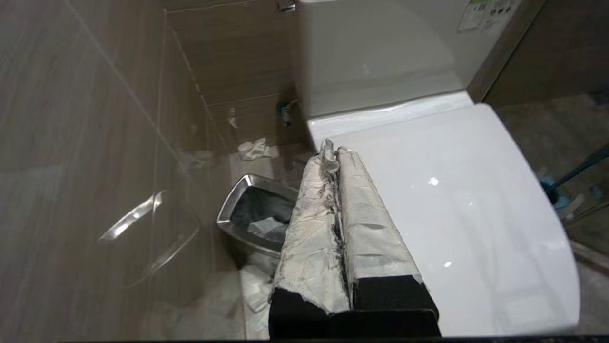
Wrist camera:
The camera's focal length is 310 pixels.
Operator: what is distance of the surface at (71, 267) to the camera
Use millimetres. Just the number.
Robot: 274
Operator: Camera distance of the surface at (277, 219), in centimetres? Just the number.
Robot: 90.3
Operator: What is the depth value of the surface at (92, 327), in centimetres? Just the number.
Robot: 28.4
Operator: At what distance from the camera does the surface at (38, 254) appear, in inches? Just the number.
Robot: 9.6
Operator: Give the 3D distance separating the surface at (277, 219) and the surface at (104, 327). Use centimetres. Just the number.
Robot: 61.4
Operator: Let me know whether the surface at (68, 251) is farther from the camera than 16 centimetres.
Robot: Yep.
